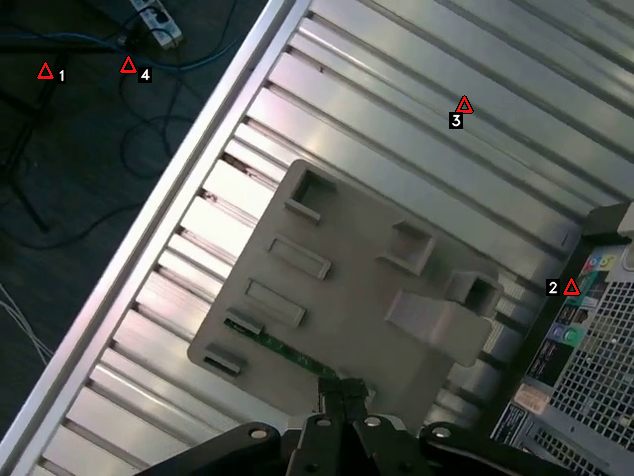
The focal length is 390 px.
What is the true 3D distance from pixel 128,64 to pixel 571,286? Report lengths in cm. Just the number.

127.9

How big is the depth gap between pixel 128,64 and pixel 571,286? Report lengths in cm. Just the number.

82.2

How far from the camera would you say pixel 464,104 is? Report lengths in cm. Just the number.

37.2

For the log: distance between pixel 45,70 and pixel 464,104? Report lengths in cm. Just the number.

126.8

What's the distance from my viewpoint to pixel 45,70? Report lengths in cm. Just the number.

114.1

